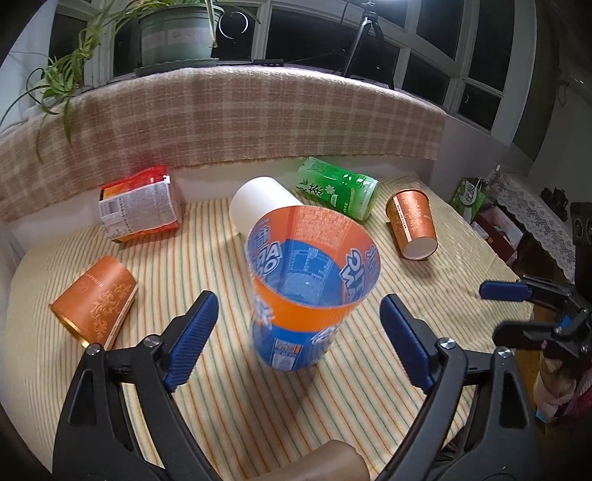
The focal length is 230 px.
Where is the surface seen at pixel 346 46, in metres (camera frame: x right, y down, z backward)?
(0.265, -1.022, -0.898)

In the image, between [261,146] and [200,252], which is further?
[261,146]

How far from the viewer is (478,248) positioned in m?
0.351

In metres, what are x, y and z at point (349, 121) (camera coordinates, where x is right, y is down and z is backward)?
(0.085, -0.184, -0.331)

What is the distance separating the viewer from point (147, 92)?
0.181 m

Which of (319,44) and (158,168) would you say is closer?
(158,168)

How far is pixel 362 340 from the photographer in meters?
0.205

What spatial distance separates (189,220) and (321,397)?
0.877 ft

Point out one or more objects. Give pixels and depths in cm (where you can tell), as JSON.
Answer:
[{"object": "striped tablecloth", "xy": [229, 400], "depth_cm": 14.4}, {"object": "red cup", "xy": [97, 299]}, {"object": "white cup", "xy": [259, 204], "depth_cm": 22.5}, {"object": "plaid-covered ledge", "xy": [222, 122], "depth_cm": 25.3}, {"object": "green cup", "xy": [340, 189], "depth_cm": 31.1}]

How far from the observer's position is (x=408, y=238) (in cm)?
27.1

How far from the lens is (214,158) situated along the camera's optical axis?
0.925ft

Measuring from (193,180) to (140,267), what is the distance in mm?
140

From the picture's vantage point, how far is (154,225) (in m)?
0.230

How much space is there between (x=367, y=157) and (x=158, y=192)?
0.362 meters

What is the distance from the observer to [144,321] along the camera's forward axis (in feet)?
0.575

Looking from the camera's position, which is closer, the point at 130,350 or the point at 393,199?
the point at 130,350

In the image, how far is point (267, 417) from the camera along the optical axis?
0.454 ft

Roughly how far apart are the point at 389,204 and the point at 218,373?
314mm
